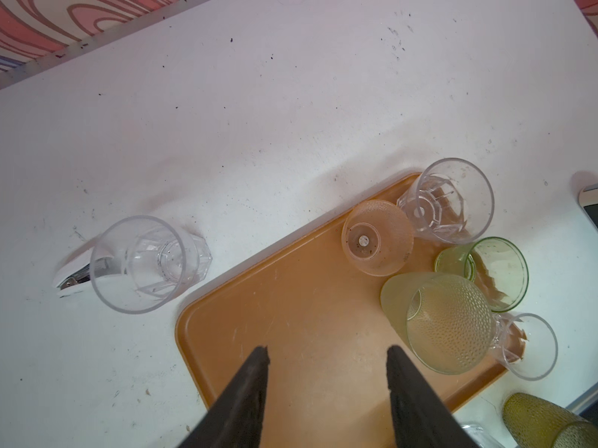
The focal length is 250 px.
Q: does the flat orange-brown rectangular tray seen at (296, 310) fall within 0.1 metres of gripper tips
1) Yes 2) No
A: 2
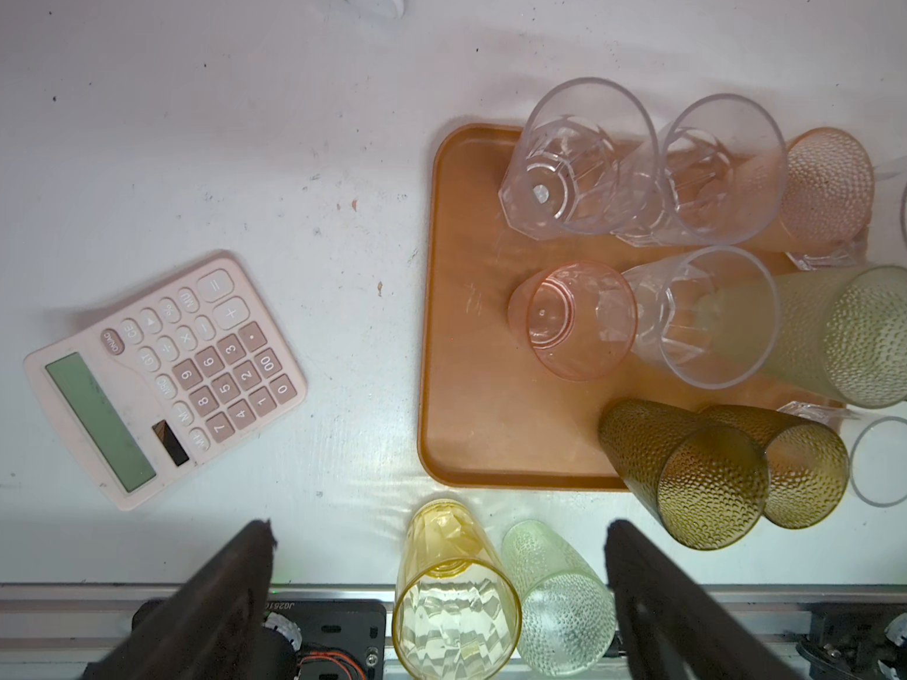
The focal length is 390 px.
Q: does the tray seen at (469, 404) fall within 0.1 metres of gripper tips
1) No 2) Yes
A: 1
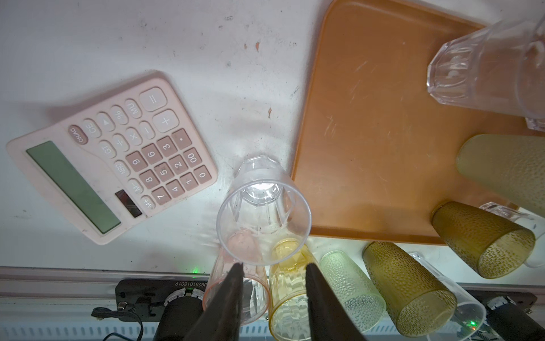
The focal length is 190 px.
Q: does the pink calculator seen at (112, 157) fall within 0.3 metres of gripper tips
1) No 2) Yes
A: 2
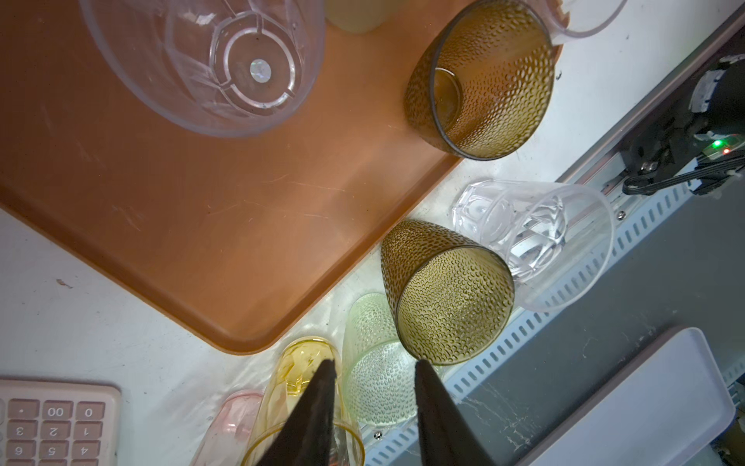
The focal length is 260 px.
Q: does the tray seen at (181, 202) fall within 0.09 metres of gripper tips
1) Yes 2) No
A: 2
